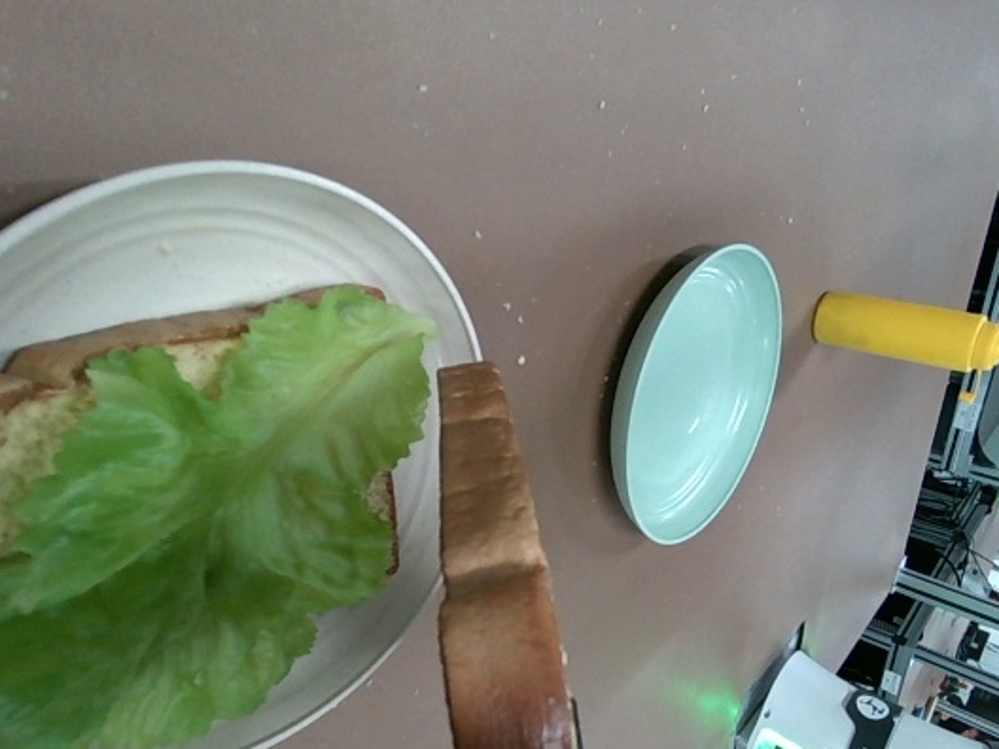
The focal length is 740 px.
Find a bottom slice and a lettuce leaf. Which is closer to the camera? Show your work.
Bottom slice: pixel (76, 405), depth ≈ 18.7 cm
Lettuce leaf: pixel (192, 532), depth ≈ 20.7 cm
Depths: 18.7 < 20.7
Closer: bottom slice
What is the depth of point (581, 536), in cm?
46.2
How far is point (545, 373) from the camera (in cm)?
38.4
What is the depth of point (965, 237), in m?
1.130
